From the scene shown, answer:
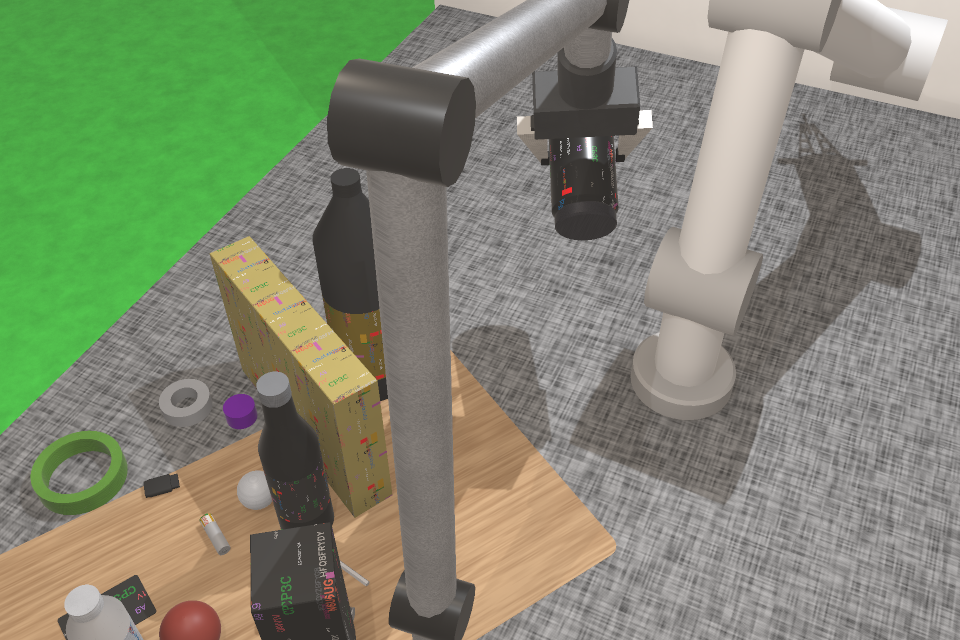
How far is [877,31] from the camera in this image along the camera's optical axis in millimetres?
975

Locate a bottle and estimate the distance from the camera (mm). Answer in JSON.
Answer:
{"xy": [291, 458], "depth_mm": 918}

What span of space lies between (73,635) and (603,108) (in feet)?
2.21

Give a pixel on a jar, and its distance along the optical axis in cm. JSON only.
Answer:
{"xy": [583, 186], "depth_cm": 94.3}

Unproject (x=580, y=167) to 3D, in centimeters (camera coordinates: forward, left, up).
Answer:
(95.1, -10.2, 15.4)

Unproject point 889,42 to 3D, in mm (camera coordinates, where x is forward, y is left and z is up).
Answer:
(1011, -440, 298)

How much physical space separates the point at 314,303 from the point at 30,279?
60.09 inches

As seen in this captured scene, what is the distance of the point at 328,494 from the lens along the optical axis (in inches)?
39.55

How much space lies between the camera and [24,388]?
7.238ft

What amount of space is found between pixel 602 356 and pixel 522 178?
386 millimetres

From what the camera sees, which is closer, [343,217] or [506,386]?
[343,217]

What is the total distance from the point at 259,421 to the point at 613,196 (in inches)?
19.97

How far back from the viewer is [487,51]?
519mm

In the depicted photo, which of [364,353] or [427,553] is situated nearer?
[427,553]

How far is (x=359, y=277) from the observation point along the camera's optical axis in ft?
3.30

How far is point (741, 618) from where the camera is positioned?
956mm

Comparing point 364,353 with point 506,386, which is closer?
point 364,353

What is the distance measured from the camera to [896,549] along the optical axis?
101.0cm

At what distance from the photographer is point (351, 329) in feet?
3.49
